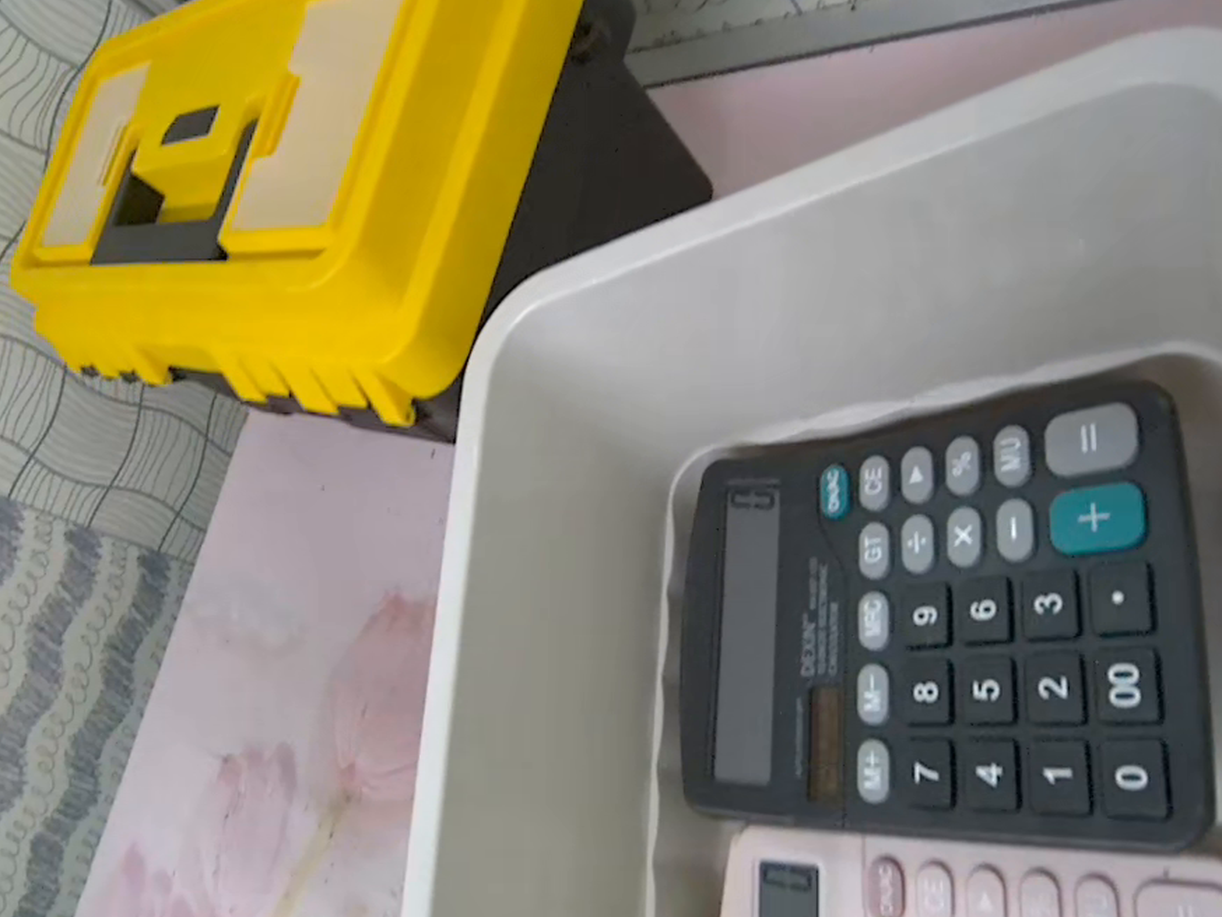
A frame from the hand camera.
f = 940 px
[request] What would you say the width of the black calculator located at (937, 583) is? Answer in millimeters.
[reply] The black calculator located at (937, 583) is roughly 148 mm across.
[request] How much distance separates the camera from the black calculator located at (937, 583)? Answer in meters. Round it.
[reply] From the viewpoint of this photo, the black calculator located at (937, 583) is 0.28 m away.
